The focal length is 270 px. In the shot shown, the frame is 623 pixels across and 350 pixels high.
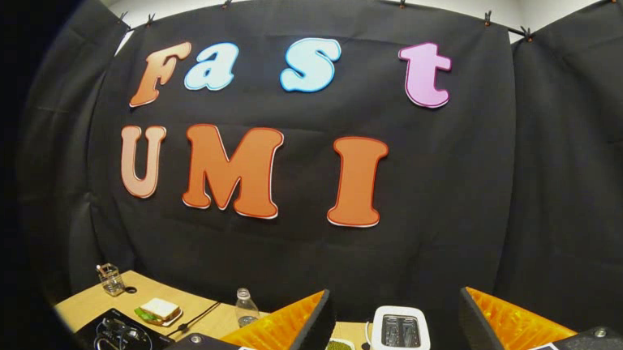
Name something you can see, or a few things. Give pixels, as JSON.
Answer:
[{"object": "toaster", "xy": [398, 343]}]

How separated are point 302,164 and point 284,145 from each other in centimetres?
8.1

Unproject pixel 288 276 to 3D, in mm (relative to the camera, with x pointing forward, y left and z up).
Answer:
(783, 88, -352)

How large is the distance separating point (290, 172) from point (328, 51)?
441 millimetres

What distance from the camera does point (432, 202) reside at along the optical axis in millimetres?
733

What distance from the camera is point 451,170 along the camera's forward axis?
71.8cm

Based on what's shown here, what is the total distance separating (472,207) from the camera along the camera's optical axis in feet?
2.30

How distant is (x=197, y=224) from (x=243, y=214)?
18.3 cm

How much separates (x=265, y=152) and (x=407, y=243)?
521 millimetres

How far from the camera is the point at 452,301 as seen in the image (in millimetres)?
702

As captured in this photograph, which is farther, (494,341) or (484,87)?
(484,87)

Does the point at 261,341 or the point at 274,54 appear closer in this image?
the point at 261,341

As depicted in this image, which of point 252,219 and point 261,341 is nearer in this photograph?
point 261,341

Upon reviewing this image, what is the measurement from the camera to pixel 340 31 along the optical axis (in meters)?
0.76

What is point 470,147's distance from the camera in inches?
27.84

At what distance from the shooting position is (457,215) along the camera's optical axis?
2.330 ft

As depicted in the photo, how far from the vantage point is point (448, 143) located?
2.355ft

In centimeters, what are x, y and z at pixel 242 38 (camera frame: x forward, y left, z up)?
(79.5, 27.6, 52.8)
